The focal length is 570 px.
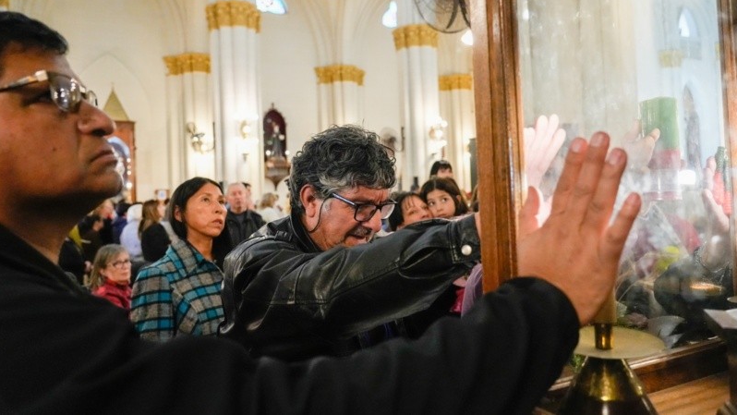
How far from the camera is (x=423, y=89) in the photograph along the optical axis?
1398 cm

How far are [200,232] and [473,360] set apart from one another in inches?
112

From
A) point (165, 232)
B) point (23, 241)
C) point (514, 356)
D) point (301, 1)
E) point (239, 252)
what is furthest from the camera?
point (301, 1)

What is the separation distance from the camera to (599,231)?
69 cm

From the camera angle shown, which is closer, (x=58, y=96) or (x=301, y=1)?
(x=58, y=96)

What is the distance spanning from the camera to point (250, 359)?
0.71 m

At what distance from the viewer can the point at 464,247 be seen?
3.27 ft

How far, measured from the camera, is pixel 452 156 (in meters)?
19.0

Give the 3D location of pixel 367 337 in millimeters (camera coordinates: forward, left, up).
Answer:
(1710, 4, -389)

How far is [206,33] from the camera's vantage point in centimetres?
1568

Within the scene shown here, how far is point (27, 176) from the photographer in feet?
2.92

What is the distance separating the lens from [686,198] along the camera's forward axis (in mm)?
1229

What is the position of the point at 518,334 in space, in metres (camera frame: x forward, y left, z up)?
(0.67, -0.18, -0.15)

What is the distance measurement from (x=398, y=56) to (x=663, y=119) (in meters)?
13.7

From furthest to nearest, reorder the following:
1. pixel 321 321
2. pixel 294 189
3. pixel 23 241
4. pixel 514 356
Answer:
pixel 294 189
pixel 321 321
pixel 23 241
pixel 514 356

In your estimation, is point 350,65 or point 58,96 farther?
point 350,65

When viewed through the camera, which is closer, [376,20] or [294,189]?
[294,189]

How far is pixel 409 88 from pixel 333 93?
15.6 ft

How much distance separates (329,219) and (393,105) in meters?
18.8

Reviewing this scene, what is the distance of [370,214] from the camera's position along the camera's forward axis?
177cm

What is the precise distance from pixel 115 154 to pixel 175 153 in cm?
1572

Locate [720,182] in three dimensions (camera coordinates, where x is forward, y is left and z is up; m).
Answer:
(1.30, -0.80, 0.06)

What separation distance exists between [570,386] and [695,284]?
1.57 ft
